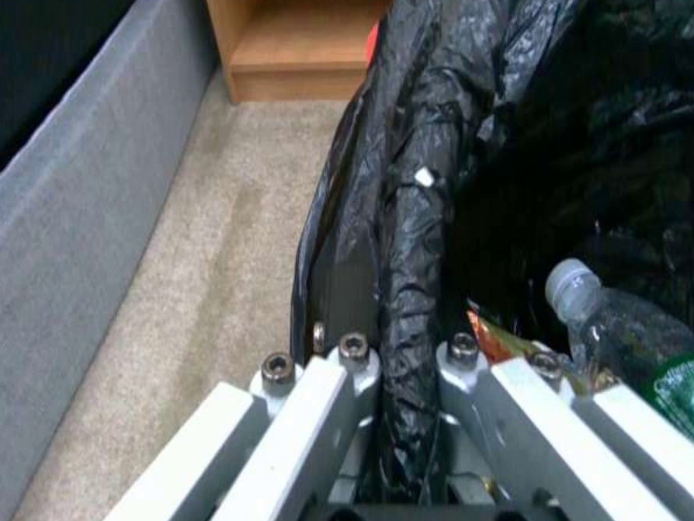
* **the bunched black plastic bag @ (411, 234) / the spot at (376, 258) distance (millimeters):** 13
* **depth to the spot at (376, 258) (millimeters):** 113
* **the spot at (349, 270)-to-spot at (24, 290) depth gap (millimeters):** 293
* **the bunched black plastic bag @ (411, 234) depth value (millimeters):** 106
* **the spot at (258, 486) depth estimate (millimeters):** 64
* **camera depth of the spot at (466, 368) (millimeters):** 96
* **the spot at (386, 123) range from camera (millimeters):** 127
